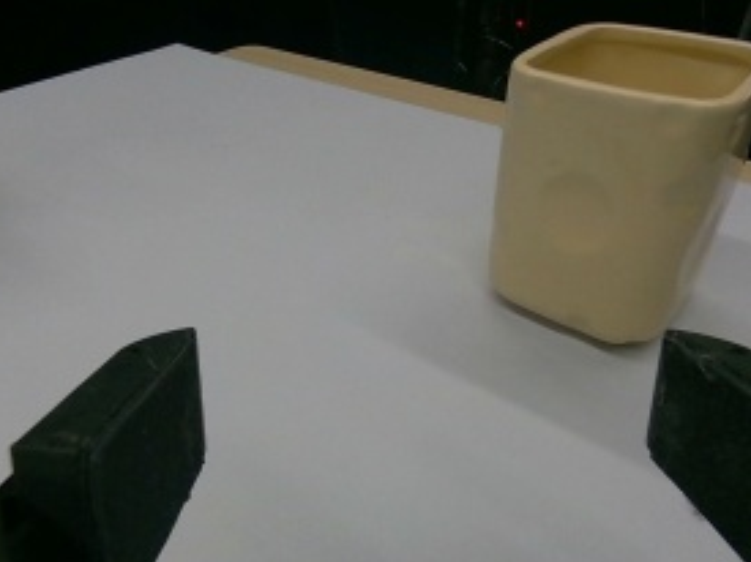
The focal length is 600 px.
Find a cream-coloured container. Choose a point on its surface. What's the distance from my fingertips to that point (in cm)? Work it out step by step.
Where the fingertips would meet: pixel (419, 358), depth ≈ 11.2 cm
Cream-coloured container: pixel (637, 99), depth ≈ 19.3 cm
Ahead = object depth − fingertip depth = 19.3 − 11.2 = 8.1 cm
Right of the fingertips ≈ 7.8 cm
Down from the fingertips ≈ -8.0 cm
Distance = √(ahead² + right² + down²) = √(8.1² + 7.8² + (-8.0)²) = 13.8 cm
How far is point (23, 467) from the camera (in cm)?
6.3
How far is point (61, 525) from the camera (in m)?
0.063
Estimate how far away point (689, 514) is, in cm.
19.9
